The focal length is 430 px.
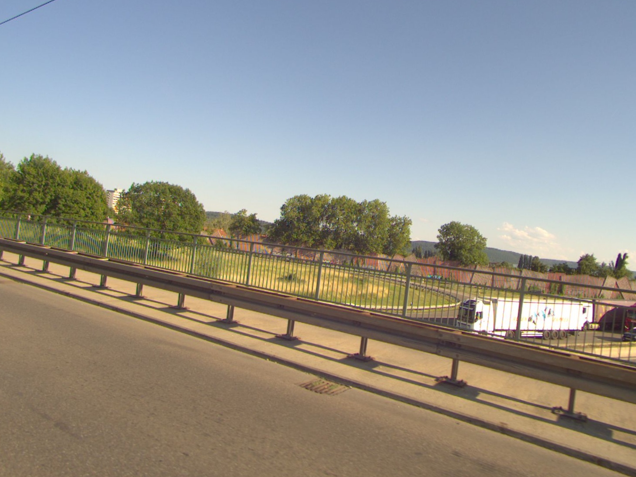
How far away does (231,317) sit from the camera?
761 centimetres

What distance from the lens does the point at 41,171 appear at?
74.7 meters

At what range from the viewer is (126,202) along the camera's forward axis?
270 ft

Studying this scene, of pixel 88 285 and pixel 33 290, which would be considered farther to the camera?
pixel 88 285

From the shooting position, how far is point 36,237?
62.2ft

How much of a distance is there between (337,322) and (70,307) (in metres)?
5.19

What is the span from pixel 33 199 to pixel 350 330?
279 ft

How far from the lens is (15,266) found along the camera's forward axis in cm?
1200

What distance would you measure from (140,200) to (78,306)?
261 ft

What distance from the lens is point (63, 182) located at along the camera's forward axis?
7735 centimetres

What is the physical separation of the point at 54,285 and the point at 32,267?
3.18m

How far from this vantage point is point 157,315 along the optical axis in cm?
772

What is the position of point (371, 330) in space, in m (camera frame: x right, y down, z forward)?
(0.70, 1.18, 5.64)

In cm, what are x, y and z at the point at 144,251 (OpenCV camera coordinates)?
(-582, 42, 1476)

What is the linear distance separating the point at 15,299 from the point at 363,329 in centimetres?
653

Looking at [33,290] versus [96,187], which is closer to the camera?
[33,290]

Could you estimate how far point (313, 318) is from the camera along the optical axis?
6.21 metres

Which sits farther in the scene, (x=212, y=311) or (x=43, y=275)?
(x=43, y=275)

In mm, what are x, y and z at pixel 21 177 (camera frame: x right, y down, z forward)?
(-50053, -9744, 76105)

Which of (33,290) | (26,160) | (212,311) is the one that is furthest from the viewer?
(26,160)

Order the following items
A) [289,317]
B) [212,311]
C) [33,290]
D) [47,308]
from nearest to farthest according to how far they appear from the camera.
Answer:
[289,317], [47,308], [212,311], [33,290]

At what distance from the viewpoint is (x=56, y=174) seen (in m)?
75.5

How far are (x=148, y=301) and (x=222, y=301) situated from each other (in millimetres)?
2706
